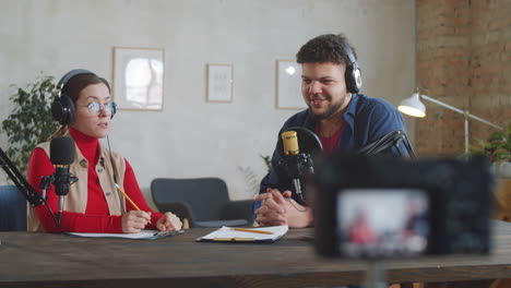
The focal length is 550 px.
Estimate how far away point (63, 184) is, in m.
1.655
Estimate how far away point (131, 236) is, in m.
1.738
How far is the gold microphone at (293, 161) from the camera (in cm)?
162.0
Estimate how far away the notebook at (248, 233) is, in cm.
172.6
